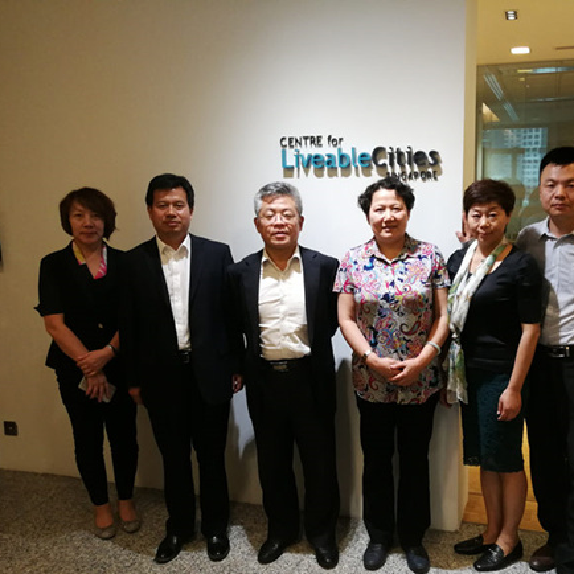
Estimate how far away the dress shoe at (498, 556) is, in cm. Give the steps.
Edge pixels: (475, 561), (523, 555)
Physical span across the line of sight: about 20.8 cm
Span in the image = sqrt((523 - 475)^2 + (561 - 555)^2) = 48 px
Focal length: about 620 px
Depth = focal length * physical span / span in the image = 620 * 20.8 / 48 = 268.7 cm
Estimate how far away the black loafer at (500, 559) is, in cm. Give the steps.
Edge pixels: (474, 561), (522, 556)
Physical span across the line of sight: about 20.6 cm
Span in the image = sqrt((522 - 474)^2 + (561 - 556)^2) = 48 px
Depth = focal length * physical span / span in the image = 620 * 20.6 / 48 = 266.1 cm
